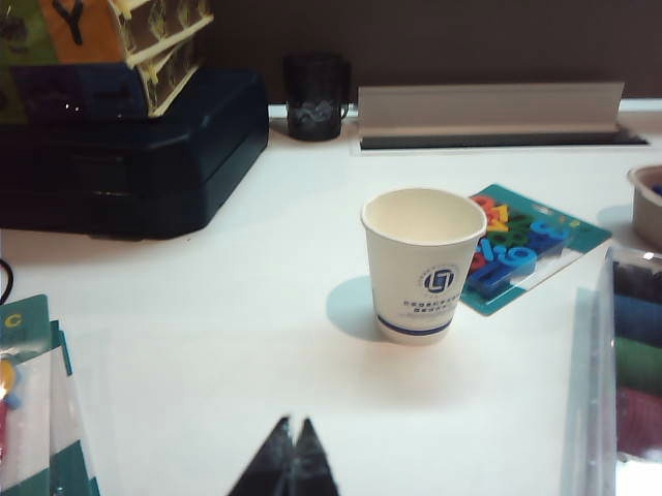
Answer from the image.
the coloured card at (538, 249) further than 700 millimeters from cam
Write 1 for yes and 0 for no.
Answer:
0
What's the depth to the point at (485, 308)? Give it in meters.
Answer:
0.340 meters
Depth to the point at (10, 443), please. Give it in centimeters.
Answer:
21.6 centimeters
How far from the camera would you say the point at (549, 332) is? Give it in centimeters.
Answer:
32.0 centimeters
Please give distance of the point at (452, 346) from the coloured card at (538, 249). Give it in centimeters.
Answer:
13.2 centimeters
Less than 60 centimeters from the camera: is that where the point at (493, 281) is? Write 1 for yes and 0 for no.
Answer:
1
